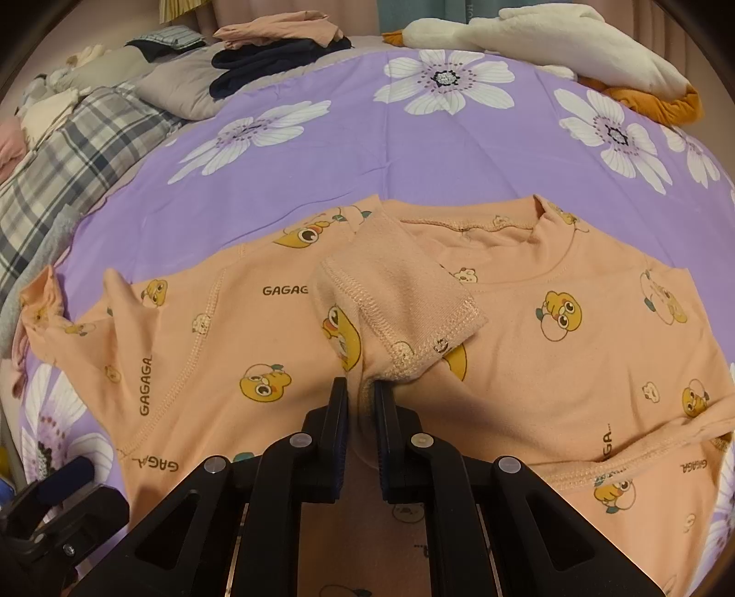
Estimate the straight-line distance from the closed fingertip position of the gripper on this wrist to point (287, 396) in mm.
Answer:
38

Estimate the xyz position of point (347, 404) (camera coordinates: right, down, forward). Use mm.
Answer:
(-7, 33, 101)

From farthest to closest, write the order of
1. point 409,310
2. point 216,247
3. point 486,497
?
point 216,247 > point 409,310 > point 486,497

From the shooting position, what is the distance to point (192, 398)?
0.11 metres

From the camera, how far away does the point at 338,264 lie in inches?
4.68

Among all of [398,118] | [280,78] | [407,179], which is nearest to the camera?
[407,179]

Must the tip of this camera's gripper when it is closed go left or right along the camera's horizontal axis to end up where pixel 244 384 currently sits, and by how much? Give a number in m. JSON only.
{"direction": "left", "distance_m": 0.055}

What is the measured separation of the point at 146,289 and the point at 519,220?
0.823 ft

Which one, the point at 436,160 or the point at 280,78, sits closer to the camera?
the point at 436,160

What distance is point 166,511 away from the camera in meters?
0.04

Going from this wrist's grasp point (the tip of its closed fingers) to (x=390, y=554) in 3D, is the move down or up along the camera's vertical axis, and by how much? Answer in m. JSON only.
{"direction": "down", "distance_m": 0.048}

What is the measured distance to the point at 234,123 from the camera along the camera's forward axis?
1.248 feet

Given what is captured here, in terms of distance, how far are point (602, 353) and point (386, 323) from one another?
0.11 metres

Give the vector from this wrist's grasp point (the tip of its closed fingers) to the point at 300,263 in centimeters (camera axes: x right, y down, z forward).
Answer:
(-3.8, -6.5, 2.3)

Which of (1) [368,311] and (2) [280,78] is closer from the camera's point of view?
(1) [368,311]

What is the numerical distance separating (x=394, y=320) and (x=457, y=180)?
14.8 centimetres

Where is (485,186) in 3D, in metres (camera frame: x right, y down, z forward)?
(0.090, -0.097, 0.186)

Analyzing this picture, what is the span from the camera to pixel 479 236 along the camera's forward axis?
0.486ft

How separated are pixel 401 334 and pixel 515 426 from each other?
2.33 inches

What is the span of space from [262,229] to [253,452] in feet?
0.48

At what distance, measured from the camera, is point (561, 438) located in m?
0.09

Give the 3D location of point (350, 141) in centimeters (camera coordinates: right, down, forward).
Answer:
(-1.7, -18.2, 25.7)

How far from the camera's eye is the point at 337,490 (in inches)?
2.53

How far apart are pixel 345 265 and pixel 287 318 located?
0.04 meters

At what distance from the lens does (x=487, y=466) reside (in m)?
0.07

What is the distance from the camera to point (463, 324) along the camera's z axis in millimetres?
102

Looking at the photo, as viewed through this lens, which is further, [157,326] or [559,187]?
[559,187]
